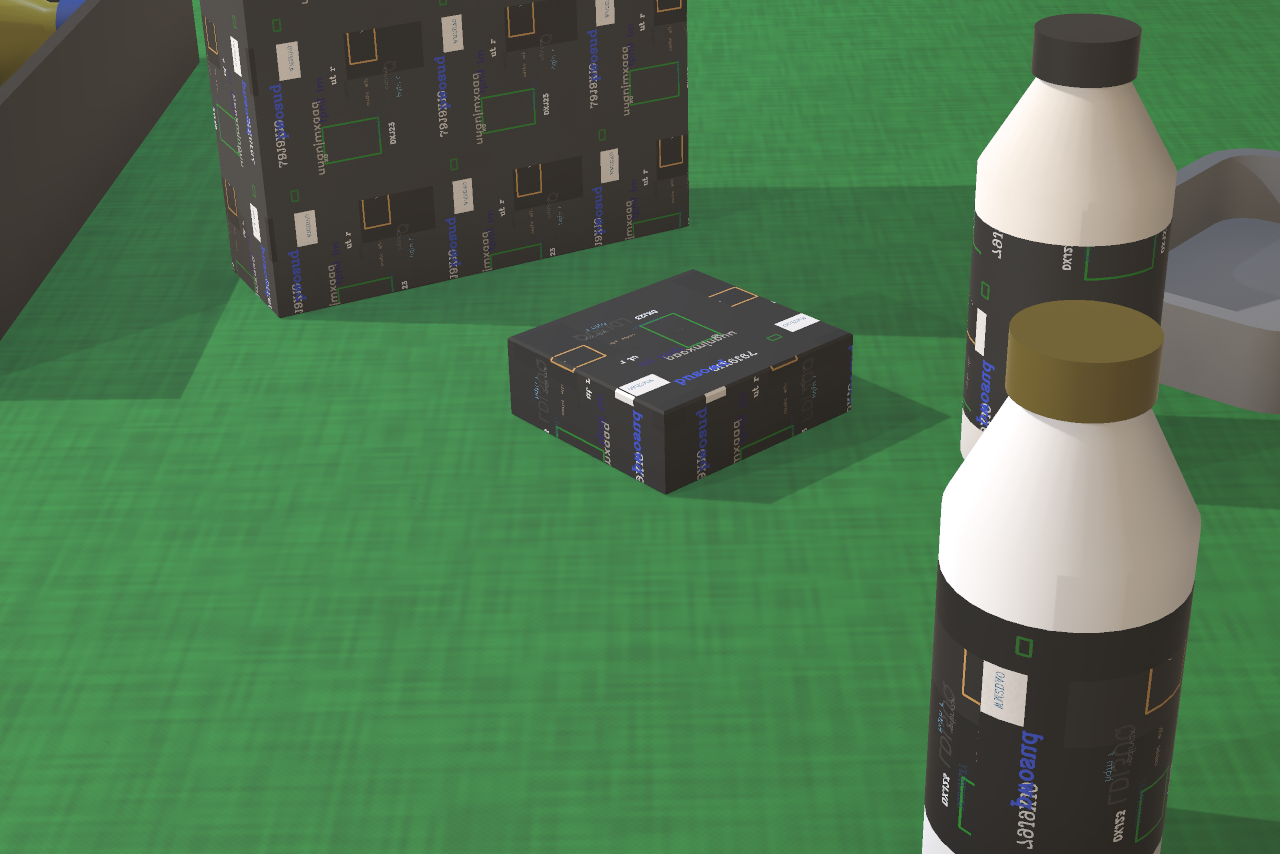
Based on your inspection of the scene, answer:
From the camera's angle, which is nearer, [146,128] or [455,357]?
[455,357]

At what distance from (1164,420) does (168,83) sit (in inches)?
21.00

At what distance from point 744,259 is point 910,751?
319 millimetres

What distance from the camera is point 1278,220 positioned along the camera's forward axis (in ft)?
2.584

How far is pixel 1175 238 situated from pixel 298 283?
334 mm

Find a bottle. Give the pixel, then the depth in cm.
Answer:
(1062, 601), 39.1 cm

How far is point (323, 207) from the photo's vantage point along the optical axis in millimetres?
723

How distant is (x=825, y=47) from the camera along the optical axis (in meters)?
1.024

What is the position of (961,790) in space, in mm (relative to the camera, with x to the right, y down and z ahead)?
(69, 78, 425)

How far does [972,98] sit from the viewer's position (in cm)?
94.5

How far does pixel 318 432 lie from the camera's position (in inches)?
25.64

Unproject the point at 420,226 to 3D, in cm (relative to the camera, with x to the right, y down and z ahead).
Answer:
(-8.2, -7.5, 74.6)

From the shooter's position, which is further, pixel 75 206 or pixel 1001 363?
pixel 75 206

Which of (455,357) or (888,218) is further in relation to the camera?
(888,218)

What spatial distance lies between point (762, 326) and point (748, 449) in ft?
0.150

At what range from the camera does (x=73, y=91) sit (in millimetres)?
811

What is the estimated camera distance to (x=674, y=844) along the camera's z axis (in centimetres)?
46.2

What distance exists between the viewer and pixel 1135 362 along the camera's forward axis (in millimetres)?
381
